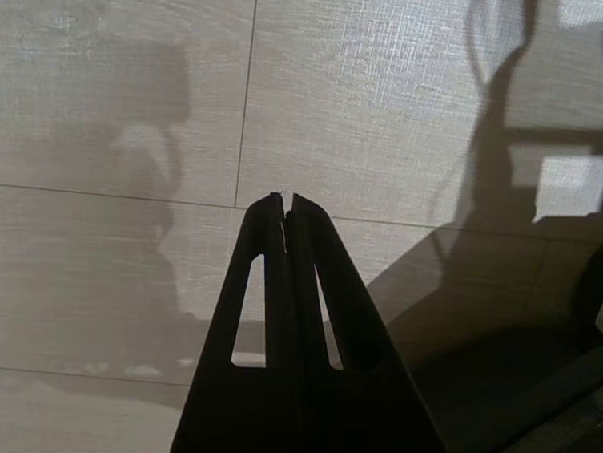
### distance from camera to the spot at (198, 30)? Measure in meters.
0.390 m.

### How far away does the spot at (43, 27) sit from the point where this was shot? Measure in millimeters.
That's 377 mm.

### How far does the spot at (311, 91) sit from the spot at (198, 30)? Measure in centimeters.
Around 10.0 cm, point to point.

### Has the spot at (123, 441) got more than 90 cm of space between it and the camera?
No.

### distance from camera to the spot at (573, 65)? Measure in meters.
Roughly 0.429 m.

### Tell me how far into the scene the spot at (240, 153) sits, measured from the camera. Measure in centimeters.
It's 43.0 cm away.

